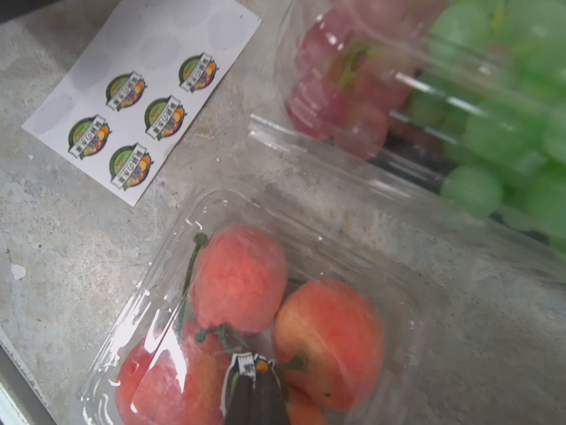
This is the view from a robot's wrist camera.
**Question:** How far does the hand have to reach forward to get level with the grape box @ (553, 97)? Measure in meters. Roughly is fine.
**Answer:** approximately 0.03 meters

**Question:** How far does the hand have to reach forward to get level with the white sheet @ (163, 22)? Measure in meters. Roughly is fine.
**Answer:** approximately 0.14 meters

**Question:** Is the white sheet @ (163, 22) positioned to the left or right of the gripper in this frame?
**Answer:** left

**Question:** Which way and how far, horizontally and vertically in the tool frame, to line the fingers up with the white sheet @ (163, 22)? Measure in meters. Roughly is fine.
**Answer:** left 0.05 meters, then up 0.09 meters

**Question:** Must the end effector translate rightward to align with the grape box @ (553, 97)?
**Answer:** yes

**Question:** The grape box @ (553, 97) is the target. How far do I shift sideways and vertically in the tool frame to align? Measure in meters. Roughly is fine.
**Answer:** right 0.08 meters, then up 0.07 meters

